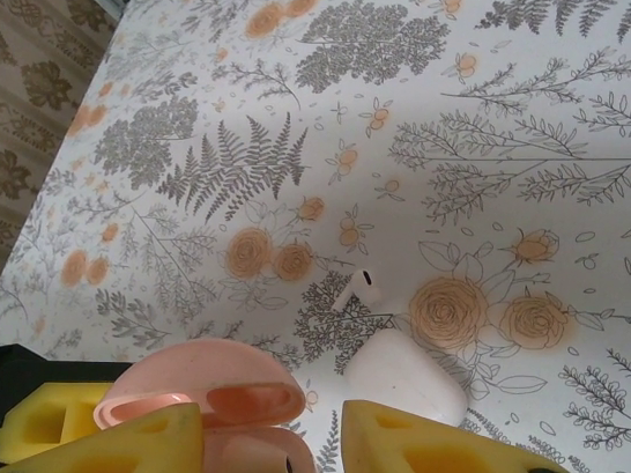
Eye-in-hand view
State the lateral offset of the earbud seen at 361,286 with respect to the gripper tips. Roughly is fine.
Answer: 6 centimetres to the right
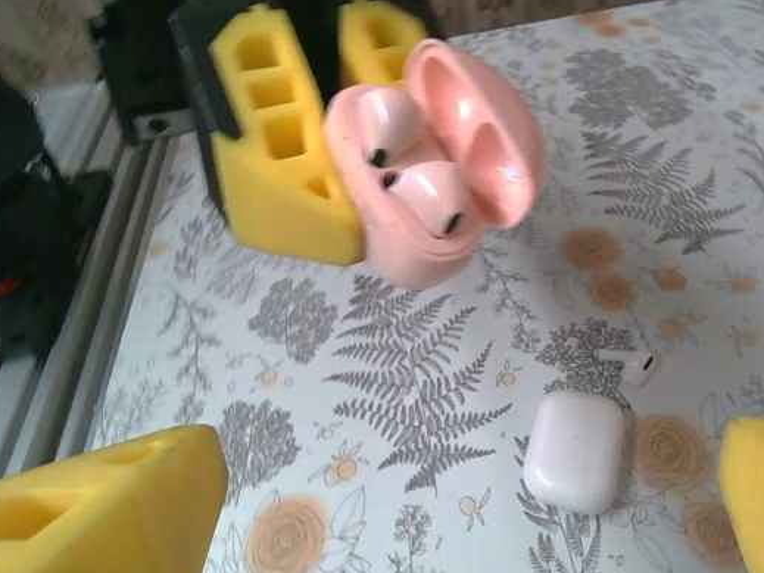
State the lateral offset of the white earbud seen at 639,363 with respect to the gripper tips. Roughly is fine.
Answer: 10 centimetres to the right
